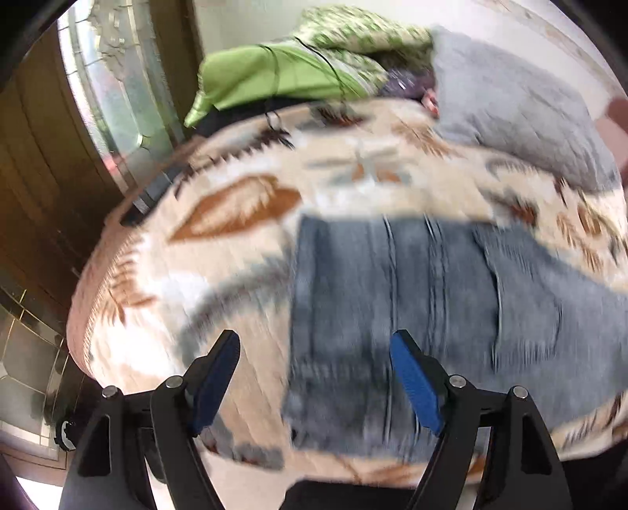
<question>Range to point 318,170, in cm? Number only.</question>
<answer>31.6</answer>
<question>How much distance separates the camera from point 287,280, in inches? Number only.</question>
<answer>8.2</answer>
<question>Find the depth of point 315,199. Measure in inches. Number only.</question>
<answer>10.7</answer>
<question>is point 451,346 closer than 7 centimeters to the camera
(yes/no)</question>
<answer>No.</answer>
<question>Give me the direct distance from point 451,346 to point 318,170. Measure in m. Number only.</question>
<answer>0.275</answer>
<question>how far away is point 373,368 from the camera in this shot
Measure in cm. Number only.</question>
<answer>14.2</answer>
